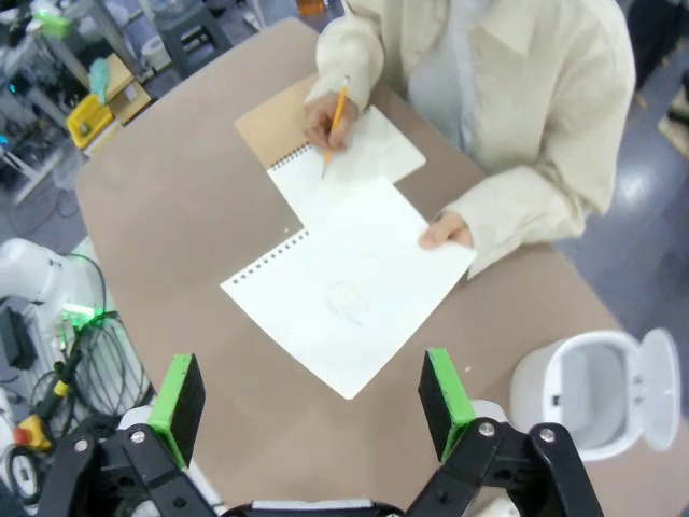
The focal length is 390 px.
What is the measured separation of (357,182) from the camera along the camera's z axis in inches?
22.56

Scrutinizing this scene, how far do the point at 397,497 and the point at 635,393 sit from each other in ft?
1.029

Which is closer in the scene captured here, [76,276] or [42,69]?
[76,276]

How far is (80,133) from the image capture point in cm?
162.2

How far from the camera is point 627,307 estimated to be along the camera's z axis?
1.257m

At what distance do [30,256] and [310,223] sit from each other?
1.750ft

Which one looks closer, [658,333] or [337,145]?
[658,333]

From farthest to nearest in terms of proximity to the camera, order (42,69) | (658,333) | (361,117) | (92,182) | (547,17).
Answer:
(42,69) > (92,182) > (361,117) > (547,17) > (658,333)

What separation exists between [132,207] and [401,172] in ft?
1.543

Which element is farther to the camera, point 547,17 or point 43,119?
point 43,119

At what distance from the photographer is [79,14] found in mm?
1332

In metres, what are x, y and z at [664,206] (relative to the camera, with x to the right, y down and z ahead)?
(1.467, -0.285, 1.345)

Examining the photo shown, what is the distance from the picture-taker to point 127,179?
25.59 inches

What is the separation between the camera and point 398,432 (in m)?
0.464

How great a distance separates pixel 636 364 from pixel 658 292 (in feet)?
4.451

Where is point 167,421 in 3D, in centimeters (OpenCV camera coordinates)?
(-5.4, 4.7, 10.5)

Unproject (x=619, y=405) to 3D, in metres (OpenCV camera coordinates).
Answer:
(0.312, 0.155, 0.346)

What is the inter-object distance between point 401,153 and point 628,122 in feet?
5.613

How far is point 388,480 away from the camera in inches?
17.62

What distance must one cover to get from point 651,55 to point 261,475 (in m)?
2.000

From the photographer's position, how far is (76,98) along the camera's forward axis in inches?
68.03

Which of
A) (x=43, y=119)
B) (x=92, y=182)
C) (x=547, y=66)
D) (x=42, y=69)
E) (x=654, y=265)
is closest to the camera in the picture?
(x=547, y=66)

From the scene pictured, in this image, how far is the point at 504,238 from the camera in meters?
0.458
